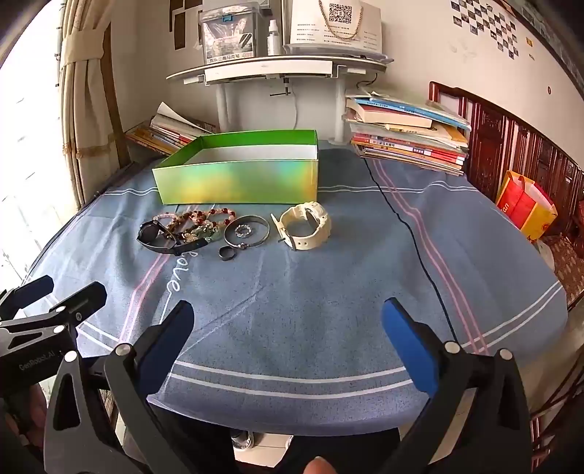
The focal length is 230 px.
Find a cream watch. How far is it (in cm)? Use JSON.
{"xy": [296, 213], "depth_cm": 29.1}
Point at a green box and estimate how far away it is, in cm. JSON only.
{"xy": [264, 167], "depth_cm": 30.3}
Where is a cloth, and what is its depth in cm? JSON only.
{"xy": [288, 349], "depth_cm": 17.0}
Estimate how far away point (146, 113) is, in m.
0.58
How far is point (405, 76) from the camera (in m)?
0.51
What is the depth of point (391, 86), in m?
0.54
